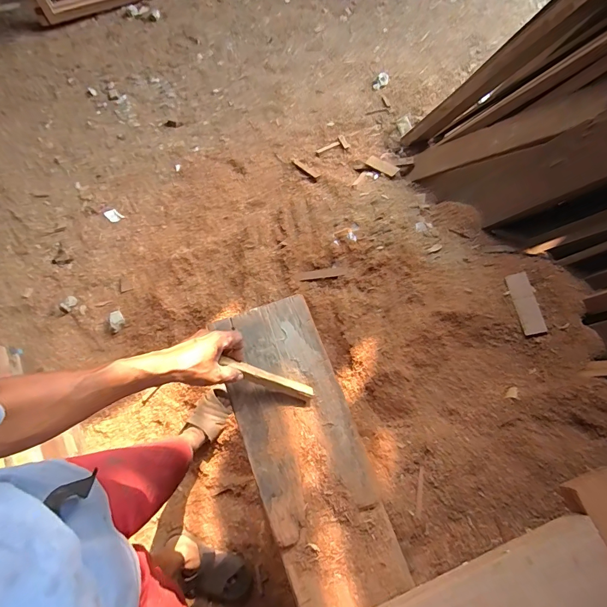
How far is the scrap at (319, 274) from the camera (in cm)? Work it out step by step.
Endpoints: (298, 277), (347, 271)
Real size ~ 15.7 cm
Size in pixels = sqrt((347 - 298)**2 + (277 - 271)**2) = 49 px
Focal length ~ 370 px
Distance from the camera = focal length * real size / size in pixels = 370 * 15.7 / 49 = 118.6 cm
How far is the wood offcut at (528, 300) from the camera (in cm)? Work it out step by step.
Endpoints: (514, 273), (538, 335)
Real size ~ 15.8 cm
Size in pixels = sqrt((538 - 514)**2 + (335 - 273)**2) = 66 px
Distance from the camera = focal length * real size / size in pixels = 370 * 15.8 / 66 = 88.6 cm
